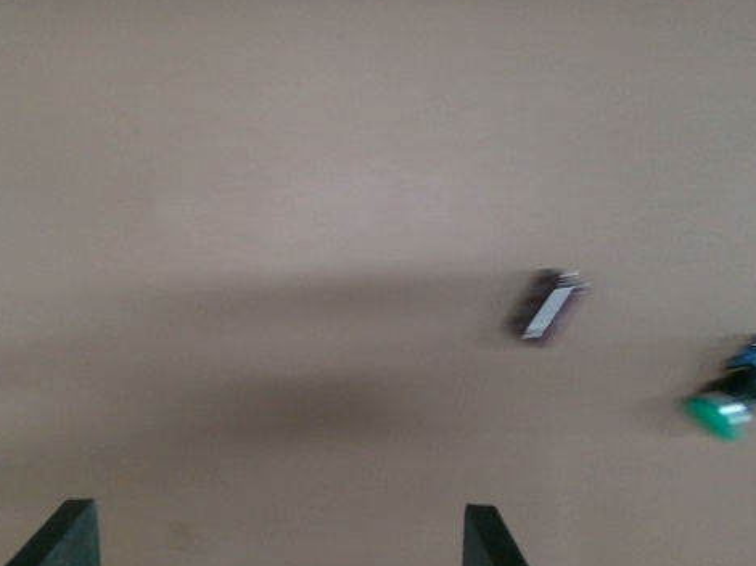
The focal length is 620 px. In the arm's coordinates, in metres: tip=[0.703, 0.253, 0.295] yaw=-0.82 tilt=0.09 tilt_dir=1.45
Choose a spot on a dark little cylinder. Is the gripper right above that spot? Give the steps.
Dark little cylinder: at (547, 304)
Spot straight below the gripper: (331, 351)
Gap right in the image ~ 0.151 m
Gap up in the image ~ 0.034 m
Image right, in the arm's axes = (cos(yaw), sin(yaw)) = (cos(-0.82), sin(-0.82)) = (0.682, -0.731)
Image up, in the arm's axes = (-sin(yaw), cos(yaw)) = (0.731, 0.682)
Move = gap right * image right + gap up * image up = 0.151 * (0.682, -0.731) + 0.034 * (0.731, 0.682) = (0.128, -0.087) m
Goal = tip + move = (0.703, 0.253) + (0.128, -0.087) = (0.831, 0.166) m
Length of the move = sqrt(0.128**2 + (-0.087)**2) = 0.155 m
Lined up (within 0.02 m)? 0.155 >= 0.02, so no
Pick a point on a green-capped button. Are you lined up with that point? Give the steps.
Green-capped button: at (742, 389)
Spot straight below the gripper: (331, 351)
Gap right in the image ~ 0.287 m
Gap up in the image ~ -0.028 m
Image right, in the arm's axes = (cos(yaw), sin(yaw)) = (cos(-0.82), sin(-0.82)) = (0.682, -0.731)
Image up, in the arm's axes = (-sin(yaw), cos(yaw)) = (0.731, 0.682)
Move = gap right * image right + gap up * image up = 0.287 * (0.682, -0.731) + (-0.028) * (0.731, 0.682) = (0.175, -0.229) m
Goal = tip + move = (0.703, 0.253) + (0.175, -0.229) = (0.878, 0.024) m
Length of the move = sqrt(0.175**2 + (-0.229)**2) = 0.288 m
Lined up (within 0.02 m)? 0.288 >= 0.02, so no
